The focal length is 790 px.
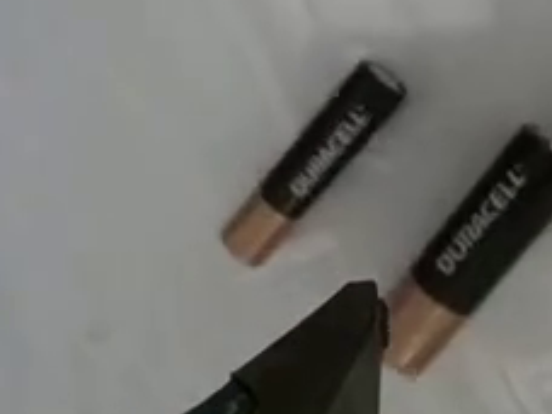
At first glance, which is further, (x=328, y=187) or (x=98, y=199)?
(x=98, y=199)

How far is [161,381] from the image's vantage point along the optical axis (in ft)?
0.606

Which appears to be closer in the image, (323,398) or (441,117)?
(323,398)

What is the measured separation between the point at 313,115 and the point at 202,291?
4.8cm

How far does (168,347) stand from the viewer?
0.181 metres

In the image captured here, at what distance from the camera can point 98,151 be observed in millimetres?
172

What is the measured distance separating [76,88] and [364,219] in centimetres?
6.6

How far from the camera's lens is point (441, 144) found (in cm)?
14.6

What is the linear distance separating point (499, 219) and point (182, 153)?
67 mm

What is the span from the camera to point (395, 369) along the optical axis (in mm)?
154

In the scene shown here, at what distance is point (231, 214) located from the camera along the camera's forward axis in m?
0.166

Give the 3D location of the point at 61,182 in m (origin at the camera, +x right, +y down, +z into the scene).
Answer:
(-0.045, -0.005, 0.177)

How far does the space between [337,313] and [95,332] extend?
0.104 m

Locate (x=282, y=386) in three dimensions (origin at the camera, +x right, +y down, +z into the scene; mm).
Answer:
(1, 17, 76)

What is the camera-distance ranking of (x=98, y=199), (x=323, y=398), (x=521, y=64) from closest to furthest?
(x=323, y=398)
(x=521, y=64)
(x=98, y=199)

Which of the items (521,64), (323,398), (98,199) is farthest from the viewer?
(98,199)

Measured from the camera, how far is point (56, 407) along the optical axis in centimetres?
19.7

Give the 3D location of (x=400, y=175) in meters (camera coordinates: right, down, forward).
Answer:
(0.025, -0.006, 0.151)

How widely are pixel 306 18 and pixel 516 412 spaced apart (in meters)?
0.090

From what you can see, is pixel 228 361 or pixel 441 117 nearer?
pixel 441 117

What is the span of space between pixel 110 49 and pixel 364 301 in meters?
0.090

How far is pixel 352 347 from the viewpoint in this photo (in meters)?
0.085

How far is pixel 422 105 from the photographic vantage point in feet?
0.477
